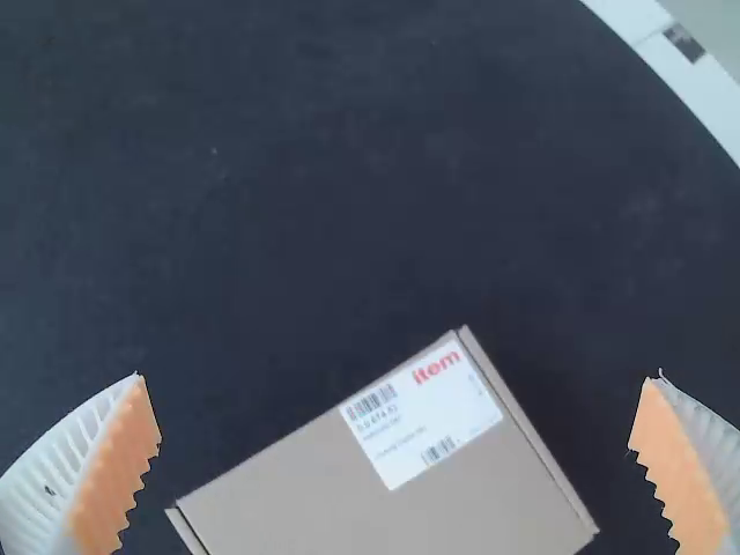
How wide is the white label where the fingers would close on it?
4 cm

The white label, length end to end?
6 cm

I'd like to know the distance between the box @ (430, 463) and the white label @ (409, 421).
2 cm

